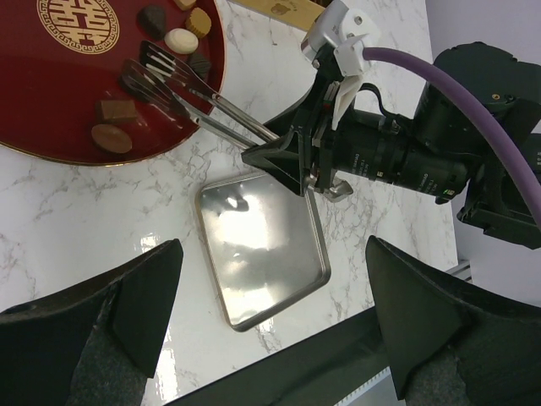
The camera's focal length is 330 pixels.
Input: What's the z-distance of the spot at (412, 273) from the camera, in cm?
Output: Roughly 9.9 cm
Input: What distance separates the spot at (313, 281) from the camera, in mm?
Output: Roughly 494 mm
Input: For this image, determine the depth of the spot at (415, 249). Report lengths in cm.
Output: Roughly 68.3 cm
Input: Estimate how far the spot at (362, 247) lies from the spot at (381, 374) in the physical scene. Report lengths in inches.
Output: Roughly 8.9 in
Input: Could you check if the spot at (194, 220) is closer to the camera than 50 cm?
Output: Yes
